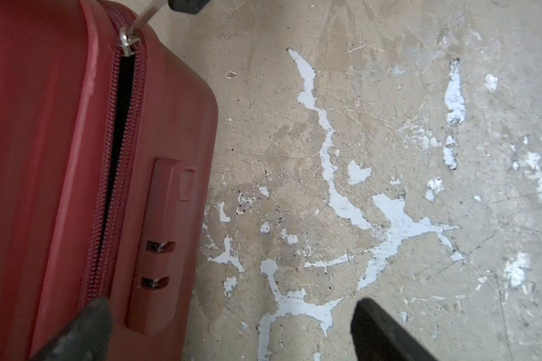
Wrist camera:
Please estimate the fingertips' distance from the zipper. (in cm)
10.8cm
